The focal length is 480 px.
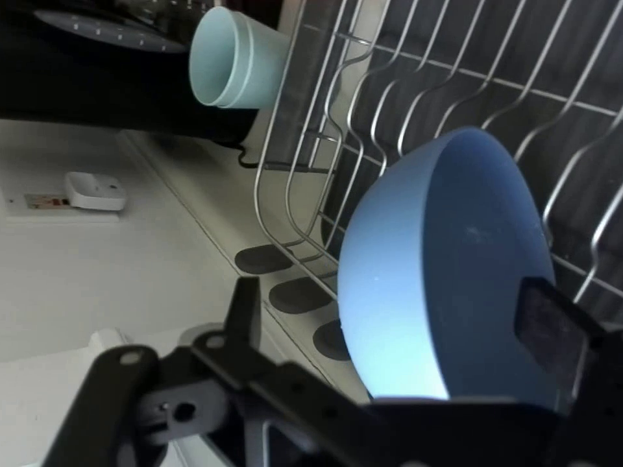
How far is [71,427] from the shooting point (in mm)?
85

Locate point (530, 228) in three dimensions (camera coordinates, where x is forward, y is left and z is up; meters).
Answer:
(0.296, -0.134, 0.003)

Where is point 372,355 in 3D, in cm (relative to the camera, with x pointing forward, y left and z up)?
(20.8, -2.6, -5.3)

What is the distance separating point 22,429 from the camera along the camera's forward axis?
0.289 metres

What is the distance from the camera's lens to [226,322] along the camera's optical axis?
0.126 metres

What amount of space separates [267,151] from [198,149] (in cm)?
34.4

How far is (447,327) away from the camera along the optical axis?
0.919 ft

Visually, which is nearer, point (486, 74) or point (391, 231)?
point (391, 231)

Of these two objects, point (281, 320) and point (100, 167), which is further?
point (100, 167)

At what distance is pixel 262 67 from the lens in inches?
17.43

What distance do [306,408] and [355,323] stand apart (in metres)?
0.132

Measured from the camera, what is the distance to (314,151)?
471 mm

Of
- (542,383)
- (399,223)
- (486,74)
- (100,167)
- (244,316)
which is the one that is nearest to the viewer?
(244,316)

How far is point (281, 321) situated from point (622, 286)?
0.260 metres

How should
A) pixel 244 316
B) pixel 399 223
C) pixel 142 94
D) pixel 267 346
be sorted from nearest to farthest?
1. pixel 244 316
2. pixel 399 223
3. pixel 267 346
4. pixel 142 94

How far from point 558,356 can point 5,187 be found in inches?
22.85

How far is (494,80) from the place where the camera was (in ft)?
1.129

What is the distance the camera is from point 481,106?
0.358 metres

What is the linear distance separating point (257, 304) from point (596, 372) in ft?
0.277

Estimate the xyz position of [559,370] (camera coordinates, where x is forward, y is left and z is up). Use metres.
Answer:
(0.136, -0.070, -0.039)

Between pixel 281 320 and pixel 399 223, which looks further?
pixel 281 320

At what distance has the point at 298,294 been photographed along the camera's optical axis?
401 mm

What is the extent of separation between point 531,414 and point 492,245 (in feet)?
0.723
